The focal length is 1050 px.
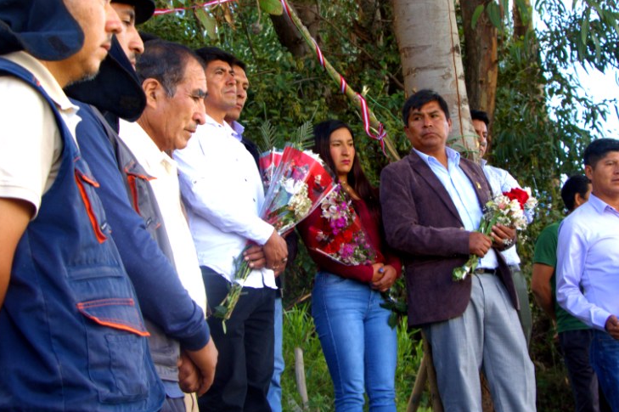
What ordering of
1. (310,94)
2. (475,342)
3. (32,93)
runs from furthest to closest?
(310,94), (475,342), (32,93)

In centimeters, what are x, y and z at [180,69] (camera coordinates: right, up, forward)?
(-48, 51, 394)

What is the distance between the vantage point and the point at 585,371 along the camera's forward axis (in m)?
7.47

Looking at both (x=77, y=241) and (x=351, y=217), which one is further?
(x=351, y=217)

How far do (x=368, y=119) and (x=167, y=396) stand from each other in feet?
12.0

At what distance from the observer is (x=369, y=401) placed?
20.3 feet

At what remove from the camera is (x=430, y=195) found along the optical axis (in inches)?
245

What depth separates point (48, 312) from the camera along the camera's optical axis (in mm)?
2299

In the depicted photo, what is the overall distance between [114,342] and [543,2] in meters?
10.2

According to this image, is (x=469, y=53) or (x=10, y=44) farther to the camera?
(x=469, y=53)

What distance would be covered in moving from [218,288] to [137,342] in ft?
8.45

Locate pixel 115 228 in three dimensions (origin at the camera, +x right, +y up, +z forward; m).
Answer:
(-0.54, -0.06, 2.98)

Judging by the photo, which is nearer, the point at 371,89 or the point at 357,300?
the point at 357,300

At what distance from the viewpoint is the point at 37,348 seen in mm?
2288

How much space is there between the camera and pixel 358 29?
11227 millimetres

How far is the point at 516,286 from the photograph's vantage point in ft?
20.9

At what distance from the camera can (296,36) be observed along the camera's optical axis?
1079 centimetres

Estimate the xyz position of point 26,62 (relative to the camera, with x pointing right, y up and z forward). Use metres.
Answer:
(-0.64, 0.32, 2.40)

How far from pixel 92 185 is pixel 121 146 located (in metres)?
0.68

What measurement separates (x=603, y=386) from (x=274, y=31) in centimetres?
708

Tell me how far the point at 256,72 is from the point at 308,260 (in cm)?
186

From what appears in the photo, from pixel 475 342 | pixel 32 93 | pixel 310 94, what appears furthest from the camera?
pixel 310 94

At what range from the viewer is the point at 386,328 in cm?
630
